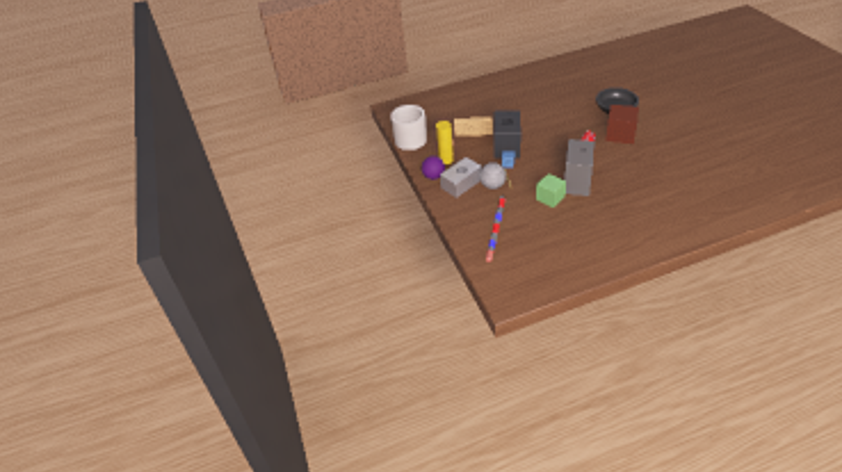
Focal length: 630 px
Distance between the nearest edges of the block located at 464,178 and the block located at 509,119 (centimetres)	5.6
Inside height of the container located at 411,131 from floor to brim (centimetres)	5.3
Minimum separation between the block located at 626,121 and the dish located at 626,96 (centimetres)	2.3
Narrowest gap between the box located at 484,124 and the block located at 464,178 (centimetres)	10.0
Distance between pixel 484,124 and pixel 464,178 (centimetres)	15.8
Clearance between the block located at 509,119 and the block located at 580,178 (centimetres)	8.1
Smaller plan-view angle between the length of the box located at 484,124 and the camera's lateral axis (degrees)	4
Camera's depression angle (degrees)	45
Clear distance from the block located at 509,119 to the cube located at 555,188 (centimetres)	9.0
